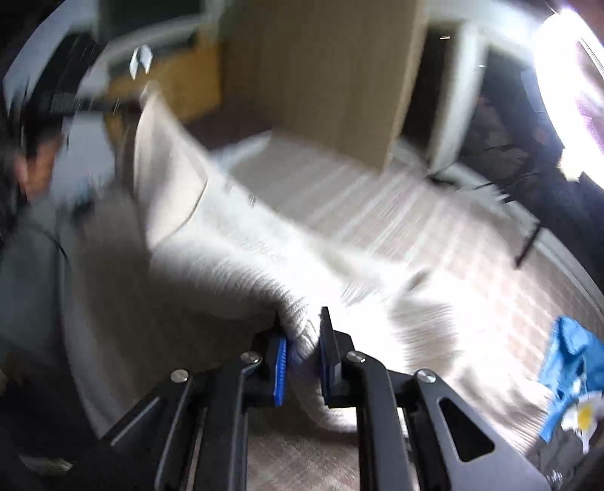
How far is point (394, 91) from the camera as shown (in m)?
0.299

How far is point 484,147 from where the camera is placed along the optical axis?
1.127 ft

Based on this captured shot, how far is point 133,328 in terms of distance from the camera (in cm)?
25.2

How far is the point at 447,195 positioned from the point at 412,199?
0.095 meters

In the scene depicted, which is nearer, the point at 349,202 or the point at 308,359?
the point at 308,359

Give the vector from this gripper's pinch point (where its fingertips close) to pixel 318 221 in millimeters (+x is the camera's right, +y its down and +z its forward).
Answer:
(23, -86, 230)

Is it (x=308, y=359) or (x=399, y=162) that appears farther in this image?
(x=399, y=162)

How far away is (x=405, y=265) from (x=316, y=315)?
24.6 centimetres

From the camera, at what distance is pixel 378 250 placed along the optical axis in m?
0.321

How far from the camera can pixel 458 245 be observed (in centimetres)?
32.2

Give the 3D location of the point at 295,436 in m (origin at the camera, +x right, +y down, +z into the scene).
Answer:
(-0.007, 0.185, 0.182)

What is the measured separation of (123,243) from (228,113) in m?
0.480

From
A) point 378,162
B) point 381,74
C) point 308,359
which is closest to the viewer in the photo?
point 308,359

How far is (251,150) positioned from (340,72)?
274mm

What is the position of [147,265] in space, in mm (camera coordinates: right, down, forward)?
(-253, 20, 318)

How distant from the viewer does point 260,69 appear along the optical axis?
0.451 m

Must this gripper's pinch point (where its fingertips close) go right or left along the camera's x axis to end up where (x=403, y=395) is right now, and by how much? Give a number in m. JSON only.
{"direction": "right", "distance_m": 0.031}

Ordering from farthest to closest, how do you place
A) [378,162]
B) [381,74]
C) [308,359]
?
[378,162], [381,74], [308,359]

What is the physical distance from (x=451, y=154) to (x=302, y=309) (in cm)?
52.4

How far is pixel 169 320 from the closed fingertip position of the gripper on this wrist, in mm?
226

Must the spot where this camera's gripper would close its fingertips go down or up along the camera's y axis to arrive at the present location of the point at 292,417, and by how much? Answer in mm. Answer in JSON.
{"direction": "down", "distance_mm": 131}

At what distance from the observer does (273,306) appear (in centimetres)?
10.6

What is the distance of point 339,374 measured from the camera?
71mm

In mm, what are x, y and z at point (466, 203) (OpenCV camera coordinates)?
(338, -103, 387)

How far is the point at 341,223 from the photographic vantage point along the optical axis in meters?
0.354

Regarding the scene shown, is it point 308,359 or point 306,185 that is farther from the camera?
point 306,185

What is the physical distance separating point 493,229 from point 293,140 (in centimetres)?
48.4
